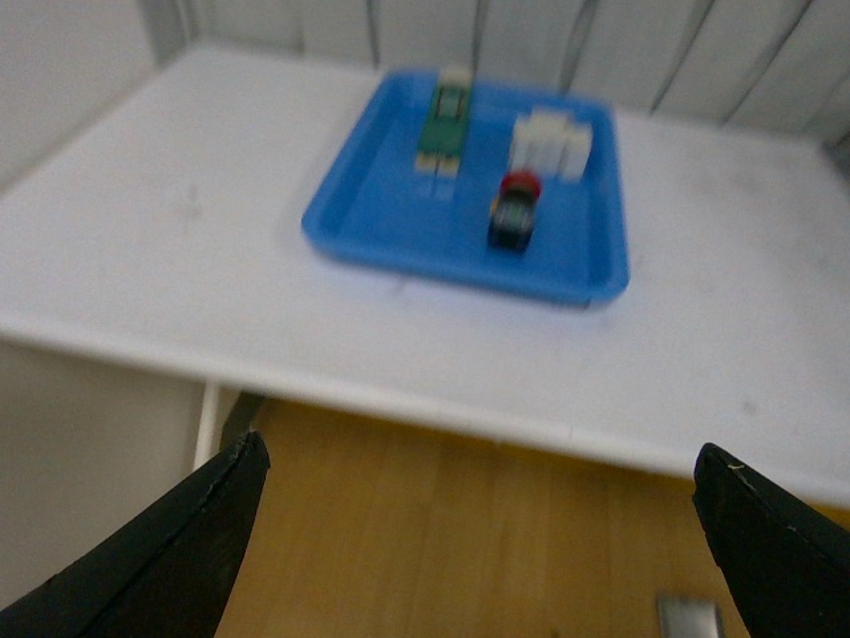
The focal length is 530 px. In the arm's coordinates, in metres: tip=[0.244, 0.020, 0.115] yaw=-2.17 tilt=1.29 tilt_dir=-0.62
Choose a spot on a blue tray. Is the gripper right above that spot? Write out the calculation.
Blue tray: pixel (379, 213)
Spot straight below the gripper: below the picture
Offset right in the picture ≈ -0.035 m
Offset up in the picture ≈ 0.358 m
Picture right, in the arm's axes = (cos(yaw), sin(yaw)) = (cos(-2.17), sin(-2.17)) = (-0.564, -0.826)
Picture up, in the arm's axes = (-sin(yaw), cos(yaw)) = (0.826, -0.564)
Move = offset right * picture right + offset up * picture up = -0.035 * (-0.564, -0.826) + 0.358 * (0.826, -0.564) = (0.315, -0.173) m
Target = tip + move = (0.244, 0.020) + (0.315, -0.173) = (0.559, -0.153) m
Length of the move = sqrt(0.315^2 + (-0.173)^2) = 0.359 m
Lined up (within 0.02 m)? 0.359 >= 0.02, so no
